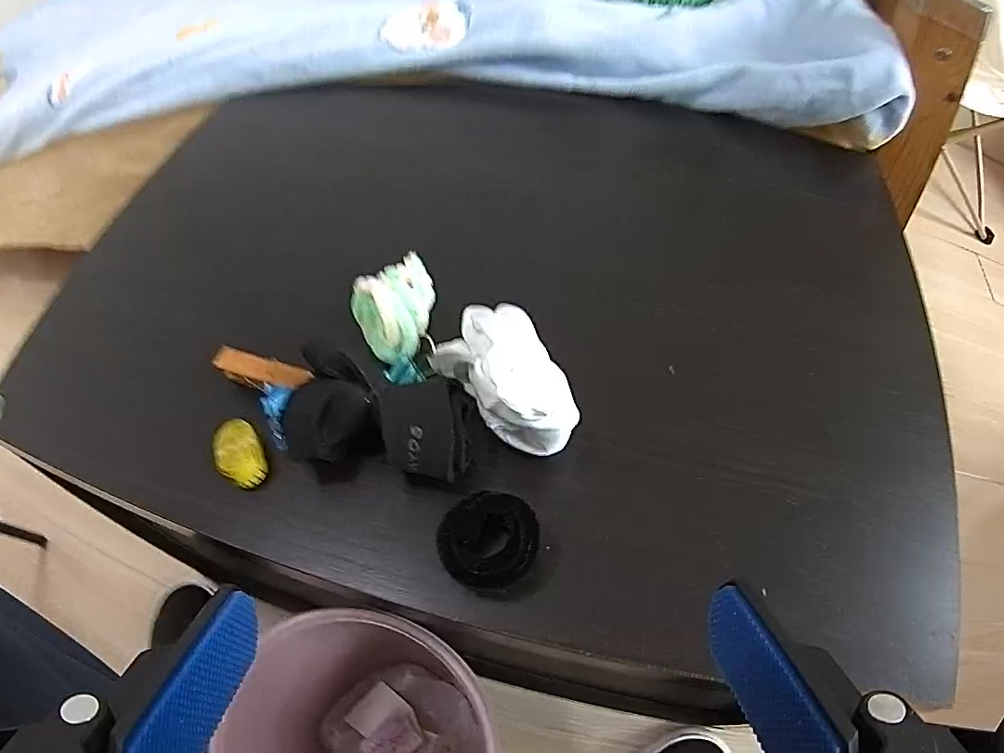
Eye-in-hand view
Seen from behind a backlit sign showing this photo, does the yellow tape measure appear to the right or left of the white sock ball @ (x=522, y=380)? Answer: Right
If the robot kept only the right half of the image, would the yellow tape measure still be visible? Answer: No
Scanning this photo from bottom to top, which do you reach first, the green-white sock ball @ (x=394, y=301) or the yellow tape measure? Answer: The yellow tape measure
